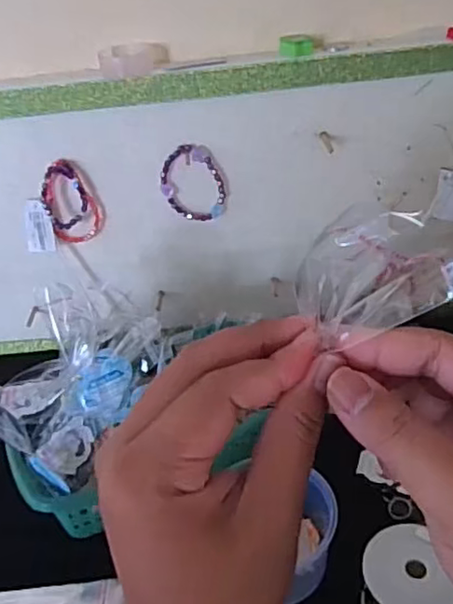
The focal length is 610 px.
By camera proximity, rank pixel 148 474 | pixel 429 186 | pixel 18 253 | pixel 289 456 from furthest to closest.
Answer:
pixel 18 253 > pixel 429 186 > pixel 289 456 > pixel 148 474

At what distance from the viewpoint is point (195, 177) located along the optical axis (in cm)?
61.3

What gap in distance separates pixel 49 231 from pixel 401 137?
14.53 inches

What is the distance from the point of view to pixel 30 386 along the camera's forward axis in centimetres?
55.9

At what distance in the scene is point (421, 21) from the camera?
0.573 metres

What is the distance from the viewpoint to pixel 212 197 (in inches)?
24.64

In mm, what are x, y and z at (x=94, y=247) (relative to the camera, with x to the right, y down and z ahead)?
(-144, -60, 673)

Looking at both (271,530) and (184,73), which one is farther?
(184,73)

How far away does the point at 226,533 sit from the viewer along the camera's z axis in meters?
0.210

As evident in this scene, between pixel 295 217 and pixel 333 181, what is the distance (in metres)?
0.059

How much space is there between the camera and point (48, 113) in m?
0.582

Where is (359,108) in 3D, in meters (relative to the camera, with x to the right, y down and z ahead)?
(0.128, -0.187, 0.579)

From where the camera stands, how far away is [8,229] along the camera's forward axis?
0.662 m

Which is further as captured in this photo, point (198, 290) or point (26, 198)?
point (198, 290)

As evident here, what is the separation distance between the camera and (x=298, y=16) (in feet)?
1.888

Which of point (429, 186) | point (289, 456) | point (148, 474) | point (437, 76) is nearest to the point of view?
point (148, 474)

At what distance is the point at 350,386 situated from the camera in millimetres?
224

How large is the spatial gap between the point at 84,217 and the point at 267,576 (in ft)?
1.581

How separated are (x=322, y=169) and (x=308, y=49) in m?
0.122

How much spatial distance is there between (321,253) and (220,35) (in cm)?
24.9

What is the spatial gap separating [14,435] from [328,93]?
41.1 cm

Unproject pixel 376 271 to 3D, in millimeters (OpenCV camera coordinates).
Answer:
(163, -33, 661)
